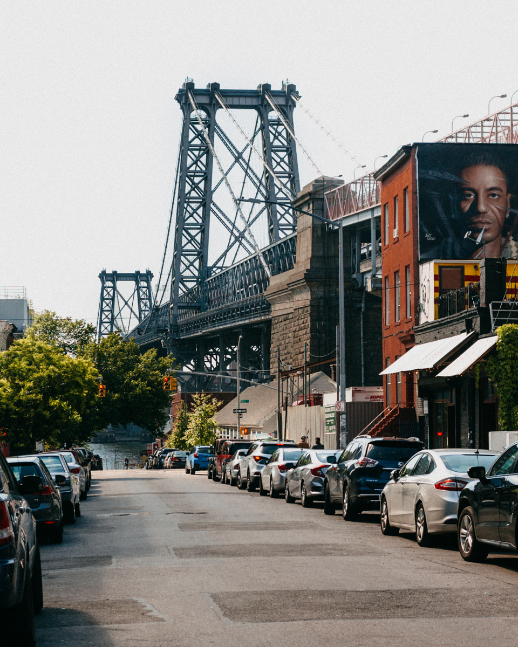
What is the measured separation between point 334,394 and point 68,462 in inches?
891

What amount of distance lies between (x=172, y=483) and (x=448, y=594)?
89.5 feet

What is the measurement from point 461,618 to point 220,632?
82.1 inches

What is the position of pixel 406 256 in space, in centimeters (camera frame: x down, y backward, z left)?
(-265, -3906, -582)

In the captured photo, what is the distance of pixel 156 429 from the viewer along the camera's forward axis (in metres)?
66.2

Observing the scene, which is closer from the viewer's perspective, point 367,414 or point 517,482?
point 517,482

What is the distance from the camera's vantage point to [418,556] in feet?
42.4

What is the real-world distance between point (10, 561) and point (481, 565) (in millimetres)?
7075

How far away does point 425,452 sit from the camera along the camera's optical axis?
575 inches

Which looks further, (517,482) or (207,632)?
(517,482)

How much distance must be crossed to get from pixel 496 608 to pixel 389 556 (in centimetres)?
418

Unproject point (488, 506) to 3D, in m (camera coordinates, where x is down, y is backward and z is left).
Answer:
(2.07, -11.18, -2.59)

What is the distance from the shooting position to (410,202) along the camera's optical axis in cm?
3925

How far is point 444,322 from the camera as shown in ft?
105

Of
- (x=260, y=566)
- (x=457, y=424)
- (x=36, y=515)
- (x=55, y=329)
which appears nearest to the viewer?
(x=260, y=566)

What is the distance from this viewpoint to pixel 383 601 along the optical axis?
9102mm

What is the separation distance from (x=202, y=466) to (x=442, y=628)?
1694 inches

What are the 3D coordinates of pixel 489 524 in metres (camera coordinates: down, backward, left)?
(2.27, -11.16, -2.60)

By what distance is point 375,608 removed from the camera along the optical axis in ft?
28.6

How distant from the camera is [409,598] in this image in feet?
30.6

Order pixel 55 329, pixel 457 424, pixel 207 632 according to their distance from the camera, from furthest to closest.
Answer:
pixel 55 329 → pixel 457 424 → pixel 207 632

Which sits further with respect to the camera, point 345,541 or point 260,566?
point 345,541

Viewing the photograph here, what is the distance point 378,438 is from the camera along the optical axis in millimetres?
19078
